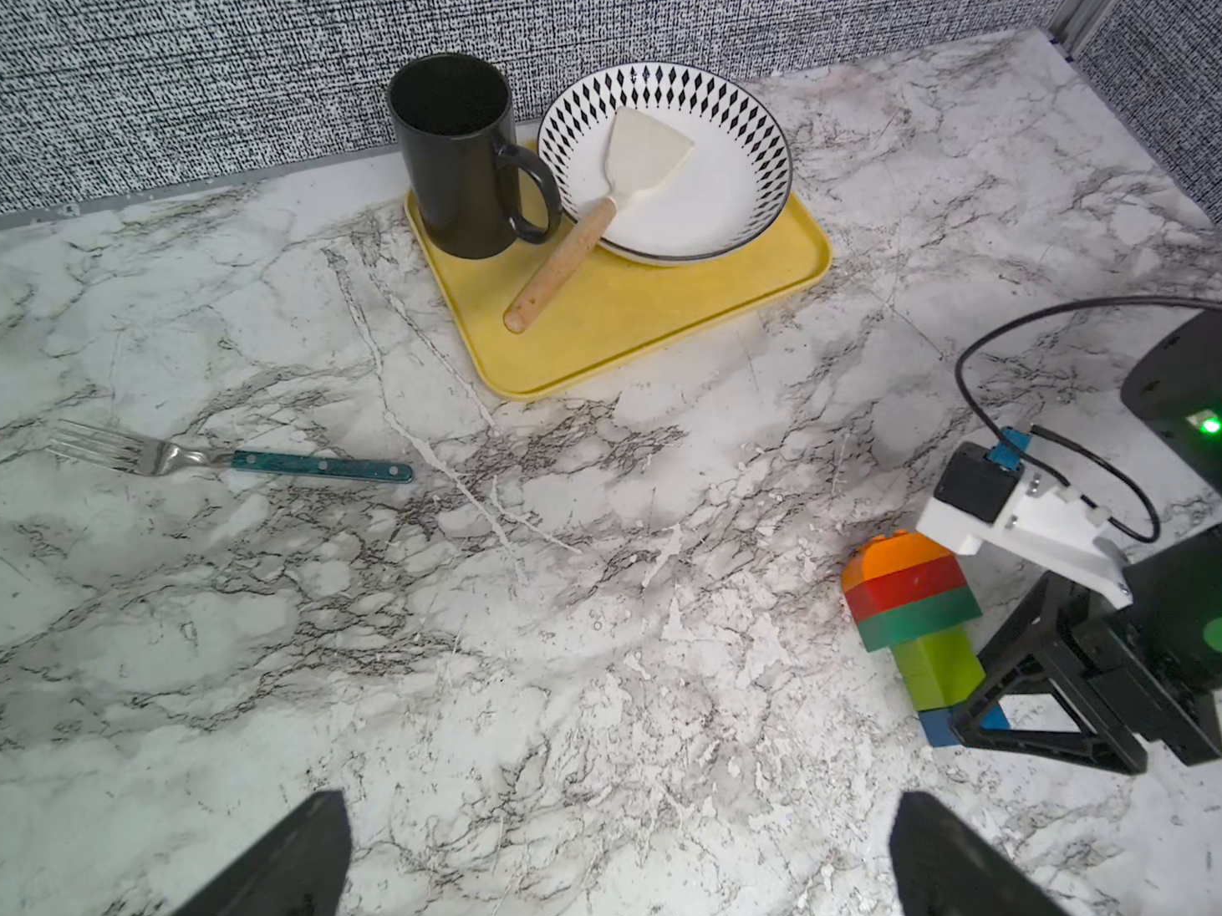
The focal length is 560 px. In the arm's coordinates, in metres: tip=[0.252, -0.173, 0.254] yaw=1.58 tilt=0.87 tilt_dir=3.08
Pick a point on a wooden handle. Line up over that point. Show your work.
Wooden handle: at (588, 231)
Going straight down, the gripper lands at: (572, 772)
Offset right in the image ~ 0.002 m
Offset up in the image ~ 0.309 m
Image right, in the arm's axes = (cos(yaw), sin(yaw)) = (cos(1.58), sin(1.58)) = (-0.009, 1.000)
Image up, in the arm's axes = (-sin(yaw), cos(yaw)) = (-1.000, -0.009)
Move = offset right * image right + offset up * image up = 0.002 * (-0.009, 1.000) + 0.309 * (-1.000, -0.009) = (-0.309, -0.001) m
New position = tip + move = (0.252, -0.173) + (-0.309, -0.001) = (-0.057, -0.174) m
Length of the move = sqrt((-0.309)**2 + (-0.001)**2) = 0.309 m
Already lined up (within 0.02 m)? 0.309 >= 0.02, so no
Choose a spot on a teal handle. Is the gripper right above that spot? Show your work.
Teal handle: at (377, 471)
Going straight down, the gripper lands at: (572, 772)
Offset right in the image ~ -0.131 m
Offset up in the image ~ 0.168 m
Image right, in the arm's axes = (cos(yaw), sin(yaw)) = (cos(1.58), sin(1.58)) = (-0.009, 1.000)
Image up, in the arm's axes = (-sin(yaw), cos(yaw)) = (-1.000, -0.009)
Move = offset right * image right + offset up * image up = -0.131 * (-0.009, 1.000) + 0.168 * (-1.000, -0.009) = (-0.167, -0.133) m
New position = tip + move = (0.252, -0.173) + (-0.167, -0.133) = (0.085, -0.306) m
Length of the move = sqrt((-0.167)**2 + (-0.133)**2) = 0.213 m
Lined up (within 0.02 m)? 0.213 >= 0.02, so no
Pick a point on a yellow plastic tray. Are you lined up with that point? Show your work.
Yellow plastic tray: at (622, 307)
Going straight down, the gripper lands at: (572, 772)
Offset right in the image ~ 0.031 m
Offset up in the image ~ 0.303 m
Image right, in the arm's axes = (cos(yaw), sin(yaw)) = (cos(1.58), sin(1.58)) = (-0.009, 1.000)
Image up, in the arm's axes = (-sin(yaw), cos(yaw)) = (-1.000, -0.009)
Move = offset right * image right + offset up * image up = 0.031 * (-0.009, 1.000) + 0.303 * (-1.000, -0.009) = (-0.303, 0.028) m
New position = tip + move = (0.252, -0.173) + (-0.303, 0.028) = (-0.051, -0.145) m
Length of the move = sqrt((-0.303)**2 + 0.028**2) = 0.304 m
Lined up (within 0.02 m)? 0.304 >= 0.02, so no
